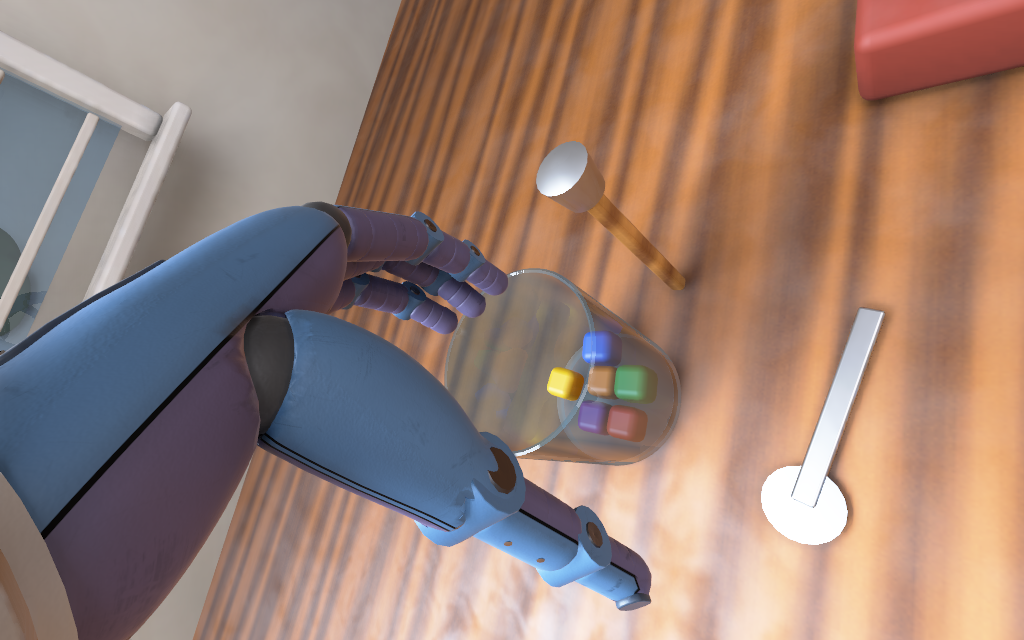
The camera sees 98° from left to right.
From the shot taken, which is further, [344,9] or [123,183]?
[344,9]

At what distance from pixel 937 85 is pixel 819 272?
11.8cm

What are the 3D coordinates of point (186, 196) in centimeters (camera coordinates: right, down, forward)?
(-74.8, -28.4, 103.3)

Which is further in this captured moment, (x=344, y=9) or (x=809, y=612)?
(x=344, y=9)

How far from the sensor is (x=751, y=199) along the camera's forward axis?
30.2 centimetres

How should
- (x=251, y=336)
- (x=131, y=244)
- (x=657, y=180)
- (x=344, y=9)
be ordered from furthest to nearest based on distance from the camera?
(x=344, y=9) → (x=131, y=244) → (x=657, y=180) → (x=251, y=336)

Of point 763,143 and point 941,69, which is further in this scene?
point 763,143

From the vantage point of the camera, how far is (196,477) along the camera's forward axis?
0.06m

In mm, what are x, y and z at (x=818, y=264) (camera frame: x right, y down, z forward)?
(181, -33, 265)

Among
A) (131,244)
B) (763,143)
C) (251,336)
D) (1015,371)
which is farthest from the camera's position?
(131,244)

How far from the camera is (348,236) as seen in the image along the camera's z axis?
0.13 metres

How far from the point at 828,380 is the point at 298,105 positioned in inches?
53.92

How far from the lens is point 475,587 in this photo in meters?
0.35

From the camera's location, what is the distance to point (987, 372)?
20.8cm

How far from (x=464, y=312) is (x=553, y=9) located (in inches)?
17.95

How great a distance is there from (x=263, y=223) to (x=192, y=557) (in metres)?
0.07

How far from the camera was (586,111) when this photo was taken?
428 millimetres

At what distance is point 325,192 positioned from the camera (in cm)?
127.7

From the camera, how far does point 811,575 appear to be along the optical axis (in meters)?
0.23

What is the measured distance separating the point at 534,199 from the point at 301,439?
387 mm

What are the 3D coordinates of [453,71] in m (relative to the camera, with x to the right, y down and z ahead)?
(-0.080, -0.341, 0.617)

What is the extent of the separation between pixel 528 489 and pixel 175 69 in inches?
52.10

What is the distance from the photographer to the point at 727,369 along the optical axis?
280 mm
